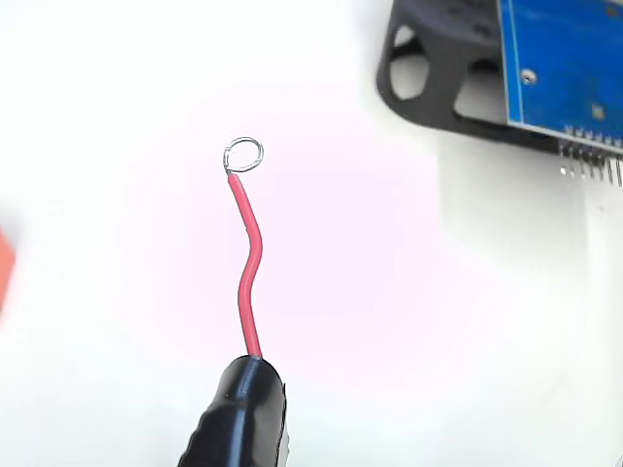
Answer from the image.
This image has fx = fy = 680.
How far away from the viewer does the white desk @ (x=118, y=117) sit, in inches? 14.9 in.
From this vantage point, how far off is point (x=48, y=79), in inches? 15.3 in.
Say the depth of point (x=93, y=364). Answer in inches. 11.9 in.
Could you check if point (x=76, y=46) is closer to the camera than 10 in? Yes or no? No.
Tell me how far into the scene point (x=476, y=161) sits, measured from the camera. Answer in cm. 38.8 cm.
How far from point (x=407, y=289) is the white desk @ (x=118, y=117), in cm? 19.7 cm.
